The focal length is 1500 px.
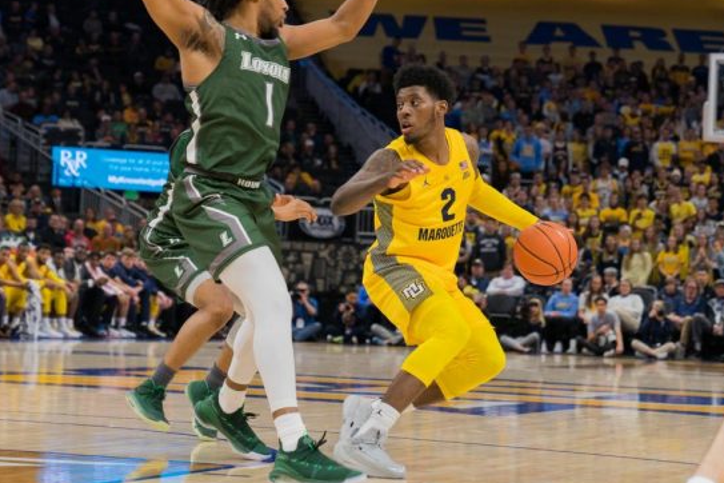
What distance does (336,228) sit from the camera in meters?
26.7

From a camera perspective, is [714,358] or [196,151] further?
[714,358]

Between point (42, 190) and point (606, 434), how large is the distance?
63.8ft

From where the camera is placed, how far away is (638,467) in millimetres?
6883

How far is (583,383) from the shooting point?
14.0 m

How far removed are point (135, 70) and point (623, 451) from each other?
25.7 metres

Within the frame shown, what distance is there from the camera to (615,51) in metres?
36.7

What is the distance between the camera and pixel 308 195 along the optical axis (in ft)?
90.5

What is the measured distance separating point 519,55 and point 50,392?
2758cm

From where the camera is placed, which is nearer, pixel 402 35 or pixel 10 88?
pixel 10 88

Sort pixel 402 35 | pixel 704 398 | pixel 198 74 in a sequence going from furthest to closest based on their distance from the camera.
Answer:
1. pixel 402 35
2. pixel 704 398
3. pixel 198 74

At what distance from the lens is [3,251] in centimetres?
2112

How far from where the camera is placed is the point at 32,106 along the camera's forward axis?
28.5 metres

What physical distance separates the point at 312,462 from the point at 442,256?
1.81m

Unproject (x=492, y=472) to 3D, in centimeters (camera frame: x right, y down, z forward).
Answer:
(56, 99, 644)

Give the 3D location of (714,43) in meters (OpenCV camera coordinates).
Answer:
(9.00, -5.06, 38.32)

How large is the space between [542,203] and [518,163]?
3.55m

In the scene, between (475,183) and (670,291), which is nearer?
(475,183)

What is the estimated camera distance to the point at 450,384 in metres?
7.12

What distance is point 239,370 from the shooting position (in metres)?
6.72

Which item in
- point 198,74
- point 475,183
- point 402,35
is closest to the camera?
point 198,74

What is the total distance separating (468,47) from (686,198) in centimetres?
1252

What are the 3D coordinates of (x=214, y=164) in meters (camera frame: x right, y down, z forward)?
(-0.60, -0.31, 6.06)
